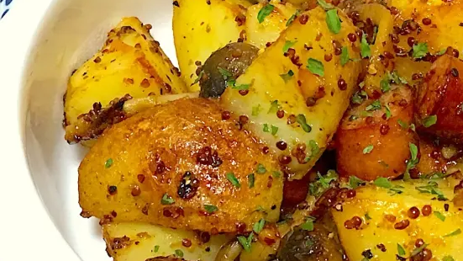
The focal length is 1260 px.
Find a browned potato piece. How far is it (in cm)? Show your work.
Pixel: (181, 171)
Endpoints: (80, 167), (281, 174)
Span in pixels = sqrt((281 - 80)^2 + (174 - 167)^2) = 201 px
Physical span ≈ 5.0 cm
Distance = focal length * physical span / span in pixels = 1260 * 5.0 / 201 = 31.3 cm
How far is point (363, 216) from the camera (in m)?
0.303
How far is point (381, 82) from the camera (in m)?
0.331
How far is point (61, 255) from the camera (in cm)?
29.8
